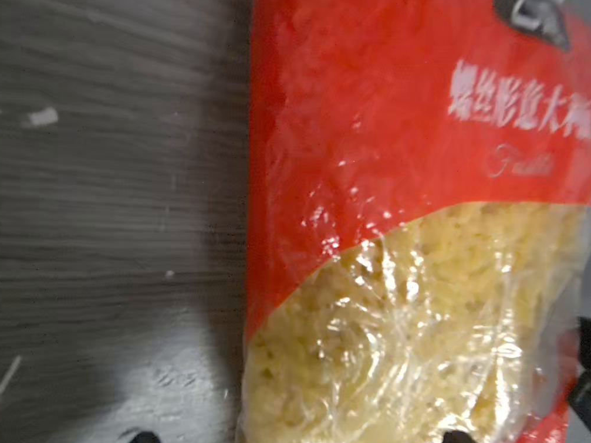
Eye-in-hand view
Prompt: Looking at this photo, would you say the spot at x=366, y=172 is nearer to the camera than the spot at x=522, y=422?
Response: yes

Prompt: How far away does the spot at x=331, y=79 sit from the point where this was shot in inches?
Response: 3.7

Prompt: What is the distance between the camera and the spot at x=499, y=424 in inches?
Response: 5.9

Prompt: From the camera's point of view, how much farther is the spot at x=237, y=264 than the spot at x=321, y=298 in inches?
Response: 0.9

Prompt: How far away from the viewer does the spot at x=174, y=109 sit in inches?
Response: 4.3

